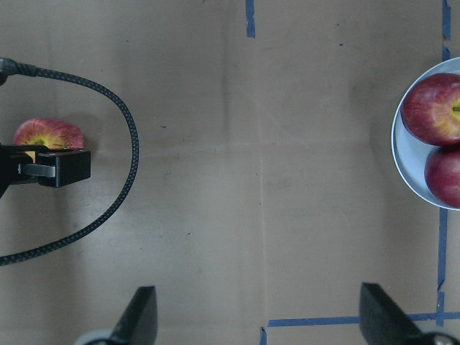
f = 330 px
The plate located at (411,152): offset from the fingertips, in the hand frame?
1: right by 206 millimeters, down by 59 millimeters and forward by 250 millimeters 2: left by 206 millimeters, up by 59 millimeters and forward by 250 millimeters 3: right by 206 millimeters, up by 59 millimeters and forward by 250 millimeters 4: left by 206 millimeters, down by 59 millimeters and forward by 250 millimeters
3
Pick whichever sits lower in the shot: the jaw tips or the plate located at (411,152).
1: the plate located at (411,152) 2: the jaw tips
2
